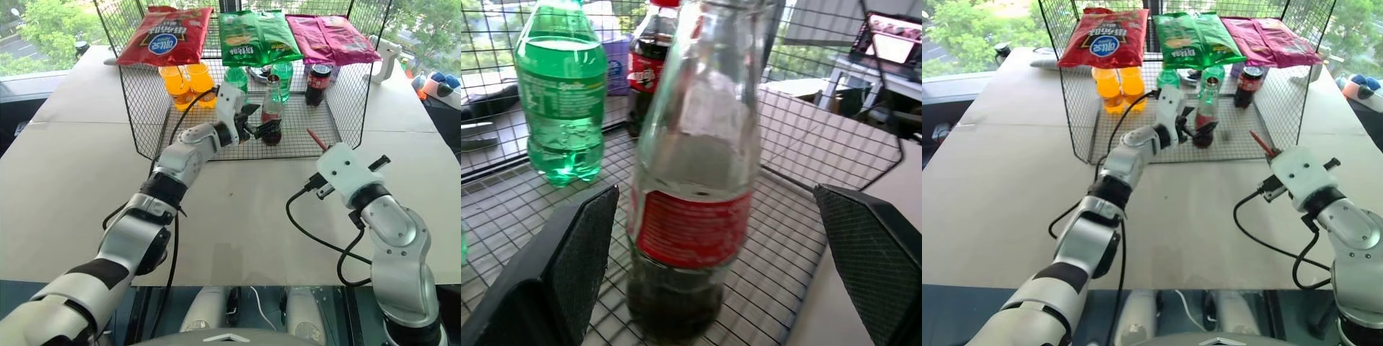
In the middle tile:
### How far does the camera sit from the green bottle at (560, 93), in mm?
Roughly 195 millimeters.

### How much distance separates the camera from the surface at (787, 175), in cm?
Roughly 30.7 centimeters.

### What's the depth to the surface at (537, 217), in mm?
Roughly 214 millimeters.

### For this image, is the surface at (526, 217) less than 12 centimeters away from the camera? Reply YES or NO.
NO.

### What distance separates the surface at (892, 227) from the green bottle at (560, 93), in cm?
Roughly 20.0 centimeters.

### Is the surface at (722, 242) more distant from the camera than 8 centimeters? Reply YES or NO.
YES.

